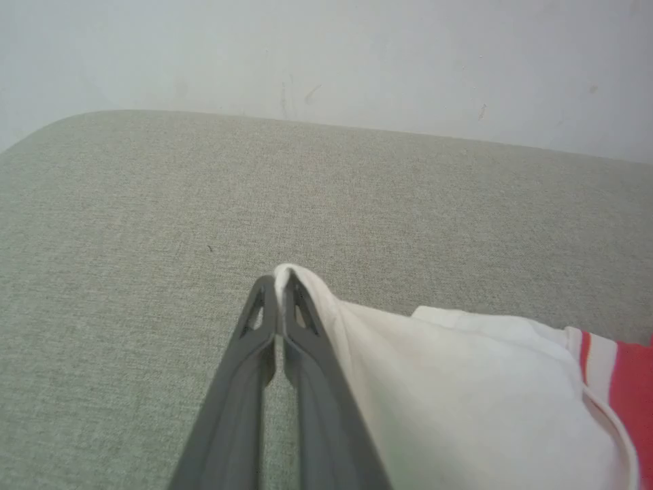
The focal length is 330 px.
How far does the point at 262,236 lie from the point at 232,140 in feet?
0.478

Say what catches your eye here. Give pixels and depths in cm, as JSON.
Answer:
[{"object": "pale wall", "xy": [293, 54], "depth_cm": 40.9}]

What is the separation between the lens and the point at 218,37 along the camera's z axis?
390 millimetres

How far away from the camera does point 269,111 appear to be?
1.510 feet

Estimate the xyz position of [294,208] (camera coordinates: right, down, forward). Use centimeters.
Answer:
(-2.1, -2.4, 21.8)

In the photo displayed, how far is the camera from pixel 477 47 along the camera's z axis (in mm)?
409

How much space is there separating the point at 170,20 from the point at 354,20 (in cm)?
22.2

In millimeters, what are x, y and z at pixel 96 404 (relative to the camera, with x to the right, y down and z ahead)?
(-89, 63, 121)

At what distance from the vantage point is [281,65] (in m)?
0.419

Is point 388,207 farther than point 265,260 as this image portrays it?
Yes

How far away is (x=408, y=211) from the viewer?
22.7 centimetres

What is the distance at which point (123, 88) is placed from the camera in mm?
428

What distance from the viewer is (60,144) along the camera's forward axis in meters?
0.273

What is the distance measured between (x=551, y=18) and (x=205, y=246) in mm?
462

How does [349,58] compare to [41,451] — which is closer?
[41,451]

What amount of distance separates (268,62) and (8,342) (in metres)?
0.403

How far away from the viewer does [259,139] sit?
11.80 inches
